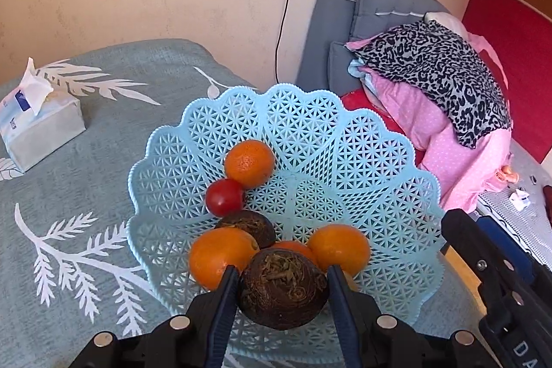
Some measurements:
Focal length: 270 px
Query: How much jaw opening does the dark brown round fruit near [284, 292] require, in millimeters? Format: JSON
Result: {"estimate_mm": 37}
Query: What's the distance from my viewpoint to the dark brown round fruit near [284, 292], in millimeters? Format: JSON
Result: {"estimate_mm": 103}
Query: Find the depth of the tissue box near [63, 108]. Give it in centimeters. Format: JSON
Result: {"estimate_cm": 18}
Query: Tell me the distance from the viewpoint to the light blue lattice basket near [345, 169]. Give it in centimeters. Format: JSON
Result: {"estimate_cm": 23}
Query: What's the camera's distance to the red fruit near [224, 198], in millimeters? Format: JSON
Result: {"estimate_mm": 185}
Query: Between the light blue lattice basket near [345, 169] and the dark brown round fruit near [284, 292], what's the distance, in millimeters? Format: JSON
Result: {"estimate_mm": 157}
